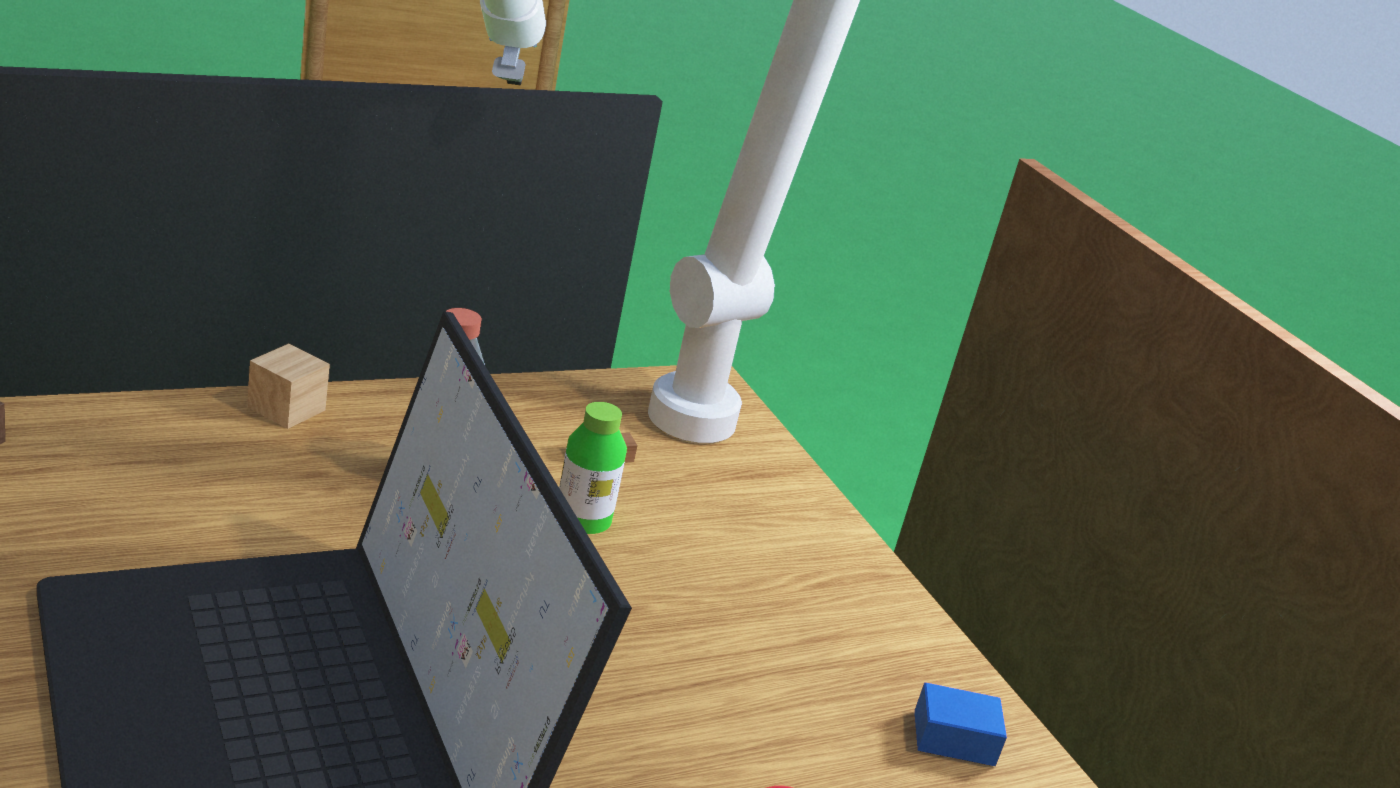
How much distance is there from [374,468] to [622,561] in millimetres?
231

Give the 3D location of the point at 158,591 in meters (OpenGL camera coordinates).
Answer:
(-0.386, -0.141, -1.079)

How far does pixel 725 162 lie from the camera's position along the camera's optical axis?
13.526 ft

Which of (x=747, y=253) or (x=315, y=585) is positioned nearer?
(x=315, y=585)

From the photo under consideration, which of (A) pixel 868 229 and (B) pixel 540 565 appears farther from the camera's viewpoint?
(A) pixel 868 229

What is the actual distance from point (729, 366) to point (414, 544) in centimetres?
43.6

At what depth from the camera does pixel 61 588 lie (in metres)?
1.061

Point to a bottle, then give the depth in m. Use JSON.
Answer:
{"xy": [594, 467], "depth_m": 1.234}

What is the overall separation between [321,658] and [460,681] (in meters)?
0.126

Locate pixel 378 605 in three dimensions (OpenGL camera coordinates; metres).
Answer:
(-0.237, -0.156, -1.114)

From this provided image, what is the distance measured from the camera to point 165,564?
3.689 ft

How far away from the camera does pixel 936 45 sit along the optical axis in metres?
5.683

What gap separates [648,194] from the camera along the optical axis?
149.95 inches

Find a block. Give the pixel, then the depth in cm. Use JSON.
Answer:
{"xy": [959, 724], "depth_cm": 109.9}

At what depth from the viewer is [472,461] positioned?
1015 millimetres

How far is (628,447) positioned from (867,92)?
3797 millimetres

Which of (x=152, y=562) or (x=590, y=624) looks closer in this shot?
(x=590, y=624)

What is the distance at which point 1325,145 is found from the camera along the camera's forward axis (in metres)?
5.548

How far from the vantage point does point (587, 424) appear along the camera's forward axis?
123.2 centimetres
